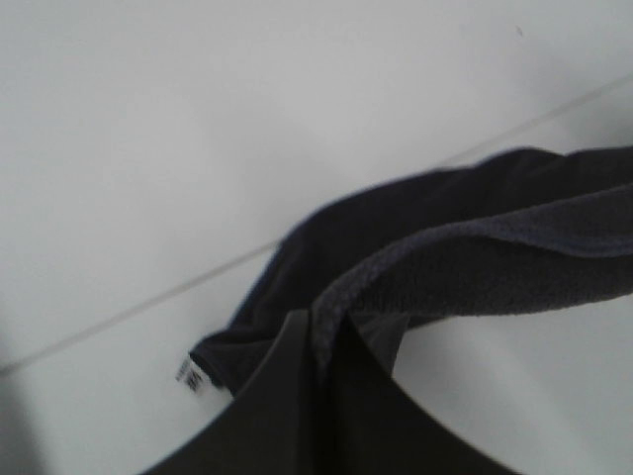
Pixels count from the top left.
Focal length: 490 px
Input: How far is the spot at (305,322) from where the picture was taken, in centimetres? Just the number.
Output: 10.7
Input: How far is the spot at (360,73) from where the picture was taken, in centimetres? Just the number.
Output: 43.1
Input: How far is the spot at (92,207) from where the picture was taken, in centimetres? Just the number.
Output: 37.2
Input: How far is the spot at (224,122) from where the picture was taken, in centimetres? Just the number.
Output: 40.9
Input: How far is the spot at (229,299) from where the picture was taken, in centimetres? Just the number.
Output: 33.3
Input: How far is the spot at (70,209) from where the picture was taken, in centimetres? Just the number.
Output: 37.1
